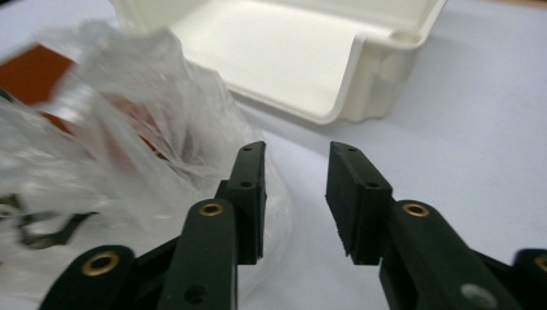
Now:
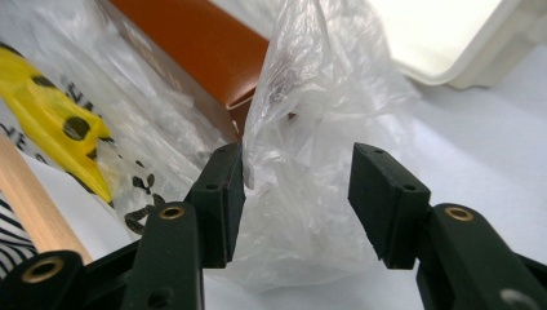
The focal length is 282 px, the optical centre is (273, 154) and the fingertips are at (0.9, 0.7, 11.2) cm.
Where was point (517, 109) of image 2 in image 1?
[407, 133]
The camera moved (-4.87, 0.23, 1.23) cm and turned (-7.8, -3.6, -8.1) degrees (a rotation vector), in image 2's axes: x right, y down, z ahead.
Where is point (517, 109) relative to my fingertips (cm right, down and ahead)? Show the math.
In image 1: (407, 133)
Lens distortion: small
With the camera's turn undone = (407, 133) rotated by (7.8, 3.6, 8.1) degrees = (436, 114)
Shift in x = 436 - 517 = -81 px
Pixels from centre = 436 - 273 = 163 px
Depth = (focal length * move right - pixels from centre * move ahead) / shift = (282 * (-4.87) - 163 * 1.23) / (-81) = (-1373.34 - 200.49) / (-81) = -1573.83 / (-81) = 19.4 cm
Right of the camera ~ 17.1 cm
Down from the camera ~ -3.2 cm
Offset = (right, down, depth) - fingertips = (17.1, -3.2, 19.4) - (0.9, 0.7, 11.2) = (16.2, -3.9, 8.2) cm
Between the fingers? no
